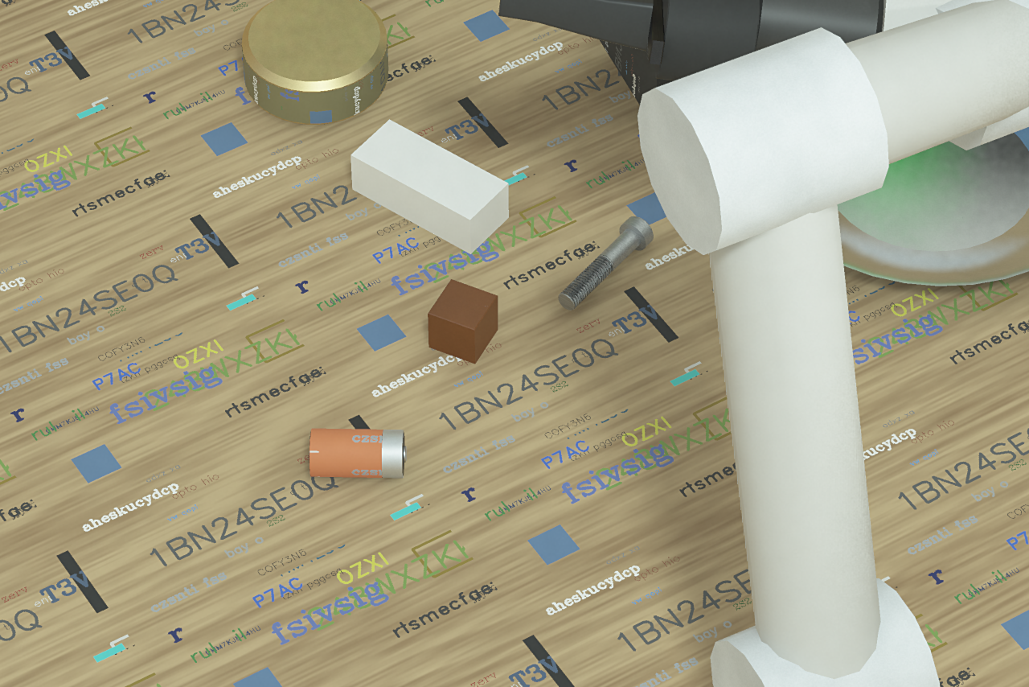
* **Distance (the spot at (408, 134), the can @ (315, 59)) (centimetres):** 8
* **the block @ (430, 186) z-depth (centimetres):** 228
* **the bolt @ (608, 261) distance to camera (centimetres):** 226
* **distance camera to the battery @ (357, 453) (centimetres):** 216
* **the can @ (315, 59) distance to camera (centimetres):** 234
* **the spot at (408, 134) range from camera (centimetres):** 231
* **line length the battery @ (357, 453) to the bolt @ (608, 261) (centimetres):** 20
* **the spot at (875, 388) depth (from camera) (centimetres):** 222
